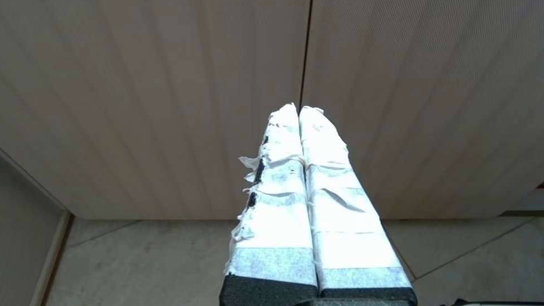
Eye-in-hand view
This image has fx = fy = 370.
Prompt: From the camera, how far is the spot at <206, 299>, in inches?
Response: About 27.4 in

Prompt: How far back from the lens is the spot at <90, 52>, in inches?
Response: About 14.3 in

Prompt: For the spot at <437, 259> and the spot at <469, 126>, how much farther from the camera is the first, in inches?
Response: About 10.5 in

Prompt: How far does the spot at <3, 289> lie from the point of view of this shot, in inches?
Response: About 23.1 in

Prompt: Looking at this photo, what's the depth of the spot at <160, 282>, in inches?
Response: About 27.9 in

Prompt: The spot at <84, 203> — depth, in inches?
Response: About 26.7 in

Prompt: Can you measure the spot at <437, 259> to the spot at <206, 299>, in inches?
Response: About 18.3 in

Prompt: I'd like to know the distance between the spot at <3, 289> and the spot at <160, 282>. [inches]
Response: About 10.0 in

